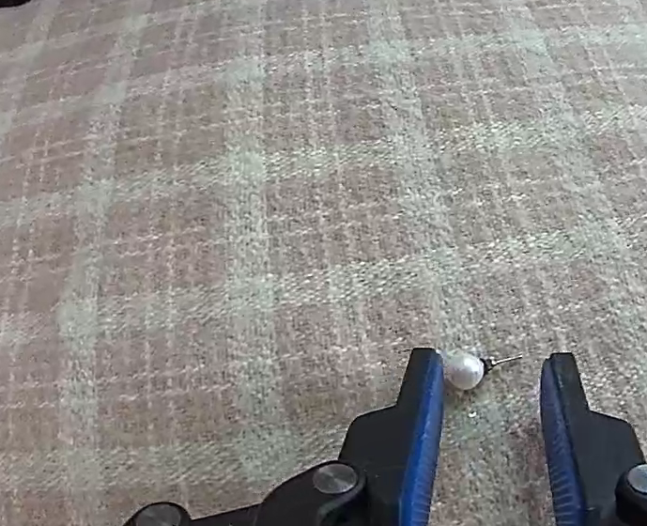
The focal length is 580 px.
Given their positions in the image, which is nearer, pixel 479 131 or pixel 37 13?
pixel 479 131

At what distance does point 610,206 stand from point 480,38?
7.6cm

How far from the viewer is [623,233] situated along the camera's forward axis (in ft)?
0.46

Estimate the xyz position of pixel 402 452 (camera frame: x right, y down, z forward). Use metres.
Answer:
(0.011, 0.029, 0.085)

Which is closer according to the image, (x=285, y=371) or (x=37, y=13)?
(x=285, y=371)

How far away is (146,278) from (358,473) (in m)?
0.09

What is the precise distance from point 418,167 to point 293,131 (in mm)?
39

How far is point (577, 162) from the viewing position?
0.503 ft

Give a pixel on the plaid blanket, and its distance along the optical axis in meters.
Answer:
(298,156), 0.165 meters

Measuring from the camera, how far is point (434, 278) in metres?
0.14

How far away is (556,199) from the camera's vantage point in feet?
0.49

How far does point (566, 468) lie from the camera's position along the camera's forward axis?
0.261 ft

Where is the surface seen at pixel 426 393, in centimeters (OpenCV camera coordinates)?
(1.8, 2.3, 10.1)

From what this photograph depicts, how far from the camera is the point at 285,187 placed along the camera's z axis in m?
0.16

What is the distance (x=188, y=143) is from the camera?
0.17 m

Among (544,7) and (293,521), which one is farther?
(544,7)

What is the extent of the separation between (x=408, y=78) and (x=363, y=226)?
56 mm

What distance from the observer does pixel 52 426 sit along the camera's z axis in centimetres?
13.5
